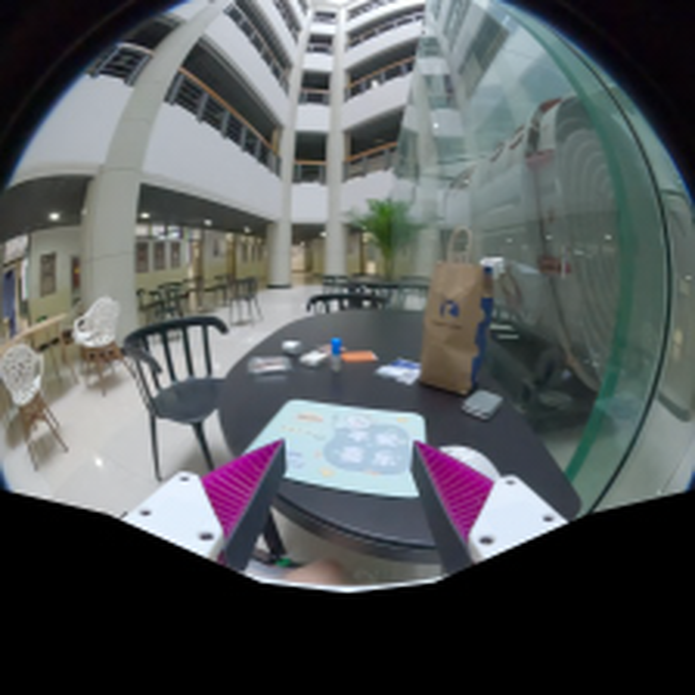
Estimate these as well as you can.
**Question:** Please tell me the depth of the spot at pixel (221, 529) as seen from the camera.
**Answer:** 0.070 metres

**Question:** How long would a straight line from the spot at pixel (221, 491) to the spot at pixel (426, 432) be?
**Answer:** 0.295 metres

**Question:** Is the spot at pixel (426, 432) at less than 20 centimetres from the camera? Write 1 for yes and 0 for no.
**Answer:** 0

